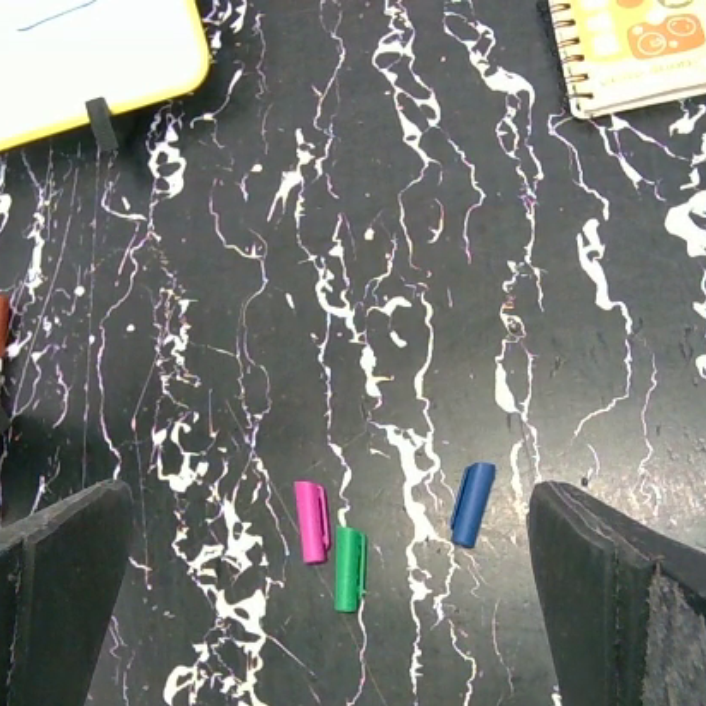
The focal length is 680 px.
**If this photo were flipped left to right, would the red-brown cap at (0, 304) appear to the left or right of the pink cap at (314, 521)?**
right

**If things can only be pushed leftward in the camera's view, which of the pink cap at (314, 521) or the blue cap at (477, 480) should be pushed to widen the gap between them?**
the pink cap

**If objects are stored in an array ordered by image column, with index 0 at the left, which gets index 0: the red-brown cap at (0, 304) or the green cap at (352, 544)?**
the red-brown cap

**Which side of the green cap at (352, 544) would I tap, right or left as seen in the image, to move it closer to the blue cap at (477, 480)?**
left

